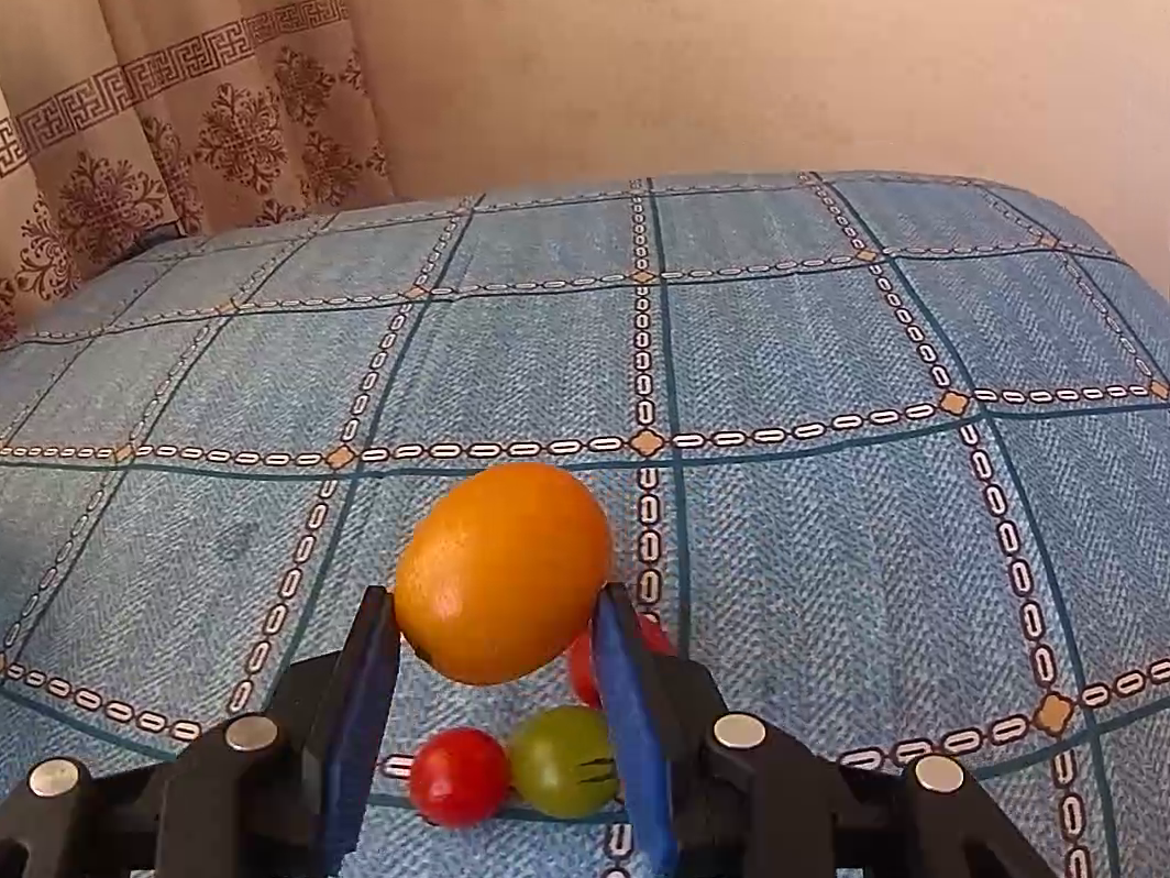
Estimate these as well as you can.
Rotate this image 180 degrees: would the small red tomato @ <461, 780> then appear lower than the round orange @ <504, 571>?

no

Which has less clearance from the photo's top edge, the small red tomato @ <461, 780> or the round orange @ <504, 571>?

the round orange

